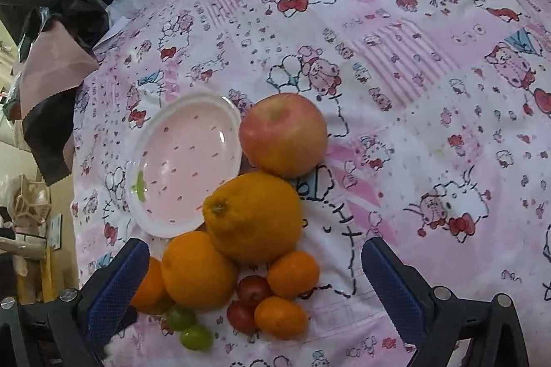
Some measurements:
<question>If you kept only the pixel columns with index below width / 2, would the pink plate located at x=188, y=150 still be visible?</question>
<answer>yes</answer>
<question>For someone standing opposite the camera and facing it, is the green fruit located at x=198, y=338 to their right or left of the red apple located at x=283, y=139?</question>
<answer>right</answer>
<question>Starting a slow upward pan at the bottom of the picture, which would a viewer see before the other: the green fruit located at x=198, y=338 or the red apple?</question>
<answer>the green fruit</answer>
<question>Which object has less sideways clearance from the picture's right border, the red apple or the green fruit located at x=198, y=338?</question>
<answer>the red apple</answer>
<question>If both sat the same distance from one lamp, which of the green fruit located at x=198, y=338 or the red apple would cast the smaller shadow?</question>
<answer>the green fruit</answer>
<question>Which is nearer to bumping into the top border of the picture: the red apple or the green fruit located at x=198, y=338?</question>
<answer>the red apple</answer>
